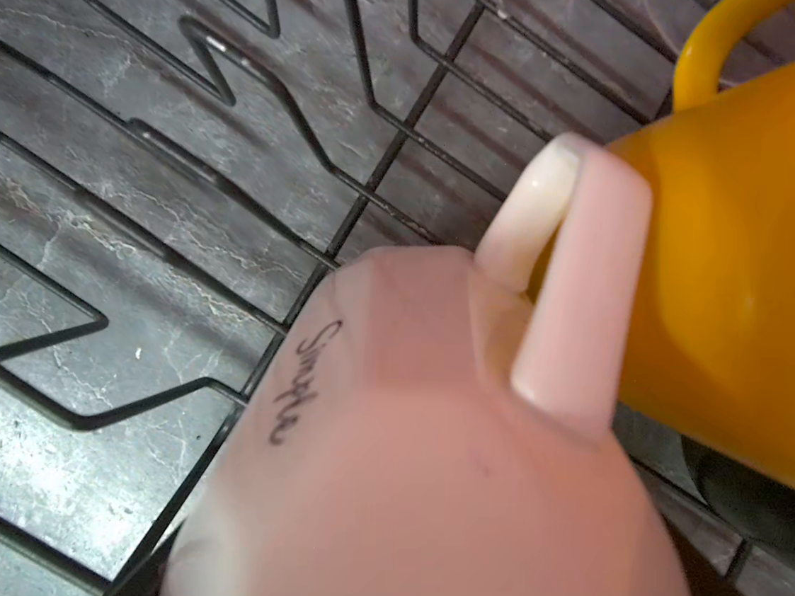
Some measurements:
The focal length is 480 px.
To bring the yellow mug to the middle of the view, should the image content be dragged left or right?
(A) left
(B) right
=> (A) left
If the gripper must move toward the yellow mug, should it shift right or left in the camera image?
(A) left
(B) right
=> (B) right
